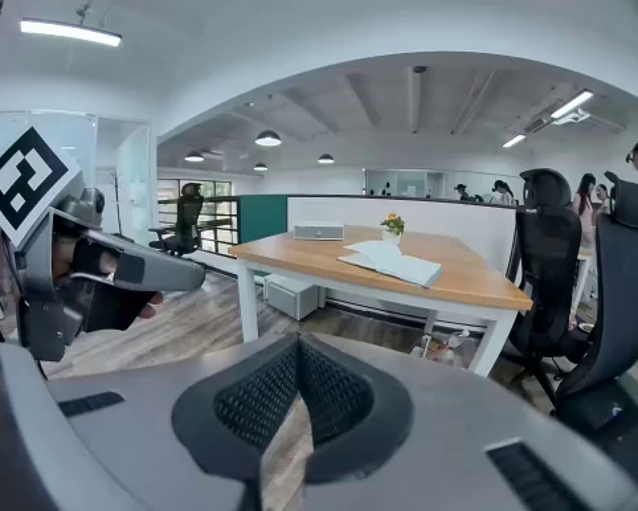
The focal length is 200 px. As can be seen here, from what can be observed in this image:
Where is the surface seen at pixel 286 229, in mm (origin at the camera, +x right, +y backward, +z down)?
(-304, -1850, -241)

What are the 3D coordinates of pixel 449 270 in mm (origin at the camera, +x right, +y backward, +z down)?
(437, -621, 57)

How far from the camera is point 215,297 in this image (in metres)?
1.977

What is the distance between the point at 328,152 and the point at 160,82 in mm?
4960

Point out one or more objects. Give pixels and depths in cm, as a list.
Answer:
- notebook (392, 264): 63.6 cm

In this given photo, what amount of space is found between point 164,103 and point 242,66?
2.069 metres

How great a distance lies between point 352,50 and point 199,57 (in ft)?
7.950

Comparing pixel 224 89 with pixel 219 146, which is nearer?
pixel 224 89

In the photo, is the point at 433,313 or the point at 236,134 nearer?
the point at 433,313

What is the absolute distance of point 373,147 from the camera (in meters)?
5.487

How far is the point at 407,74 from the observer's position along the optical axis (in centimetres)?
292.5

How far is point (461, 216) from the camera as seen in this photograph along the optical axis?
4.025 ft

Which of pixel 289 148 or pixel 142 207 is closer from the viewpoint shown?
pixel 142 207

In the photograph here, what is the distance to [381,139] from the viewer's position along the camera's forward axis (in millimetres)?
5369

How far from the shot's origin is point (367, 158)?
5640 millimetres

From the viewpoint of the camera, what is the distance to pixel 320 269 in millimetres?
615

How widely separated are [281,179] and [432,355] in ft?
21.583

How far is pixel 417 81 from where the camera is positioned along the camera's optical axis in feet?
9.809
